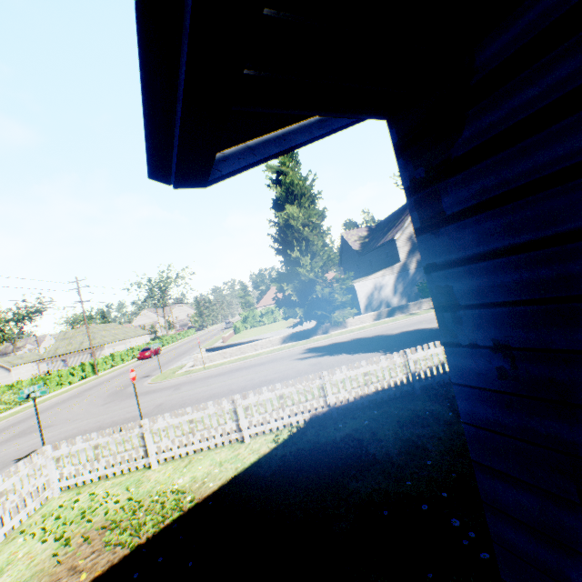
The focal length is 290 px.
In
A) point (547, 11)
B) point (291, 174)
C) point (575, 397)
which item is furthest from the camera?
point (291, 174)

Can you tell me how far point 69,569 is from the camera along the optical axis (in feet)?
15.9

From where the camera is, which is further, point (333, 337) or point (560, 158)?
point (333, 337)

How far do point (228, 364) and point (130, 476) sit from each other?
41.9 feet

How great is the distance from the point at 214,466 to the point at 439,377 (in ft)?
21.6

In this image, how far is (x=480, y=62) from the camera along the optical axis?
4.16 feet

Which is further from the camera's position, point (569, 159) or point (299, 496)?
point (299, 496)

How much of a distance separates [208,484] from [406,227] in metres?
27.7

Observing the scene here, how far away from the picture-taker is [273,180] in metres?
25.4

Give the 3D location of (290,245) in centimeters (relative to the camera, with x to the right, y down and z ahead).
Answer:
(-4, -380, 2411)

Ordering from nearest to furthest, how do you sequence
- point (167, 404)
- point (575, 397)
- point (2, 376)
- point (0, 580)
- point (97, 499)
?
point (575, 397) → point (0, 580) → point (97, 499) → point (167, 404) → point (2, 376)

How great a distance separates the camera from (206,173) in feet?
5.27

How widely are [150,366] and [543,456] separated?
35.2m

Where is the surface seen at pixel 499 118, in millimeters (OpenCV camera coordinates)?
(894, -738, 1246)

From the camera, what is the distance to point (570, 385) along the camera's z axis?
47.8 inches

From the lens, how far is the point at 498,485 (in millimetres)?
1592

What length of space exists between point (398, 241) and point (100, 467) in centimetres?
2754

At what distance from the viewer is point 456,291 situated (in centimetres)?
158

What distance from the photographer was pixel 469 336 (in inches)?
61.7

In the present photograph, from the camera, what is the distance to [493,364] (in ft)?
4.87

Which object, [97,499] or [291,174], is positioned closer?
[97,499]

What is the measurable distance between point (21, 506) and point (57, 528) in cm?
132

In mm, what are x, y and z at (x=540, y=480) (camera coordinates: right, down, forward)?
(1197, 909, 1396)
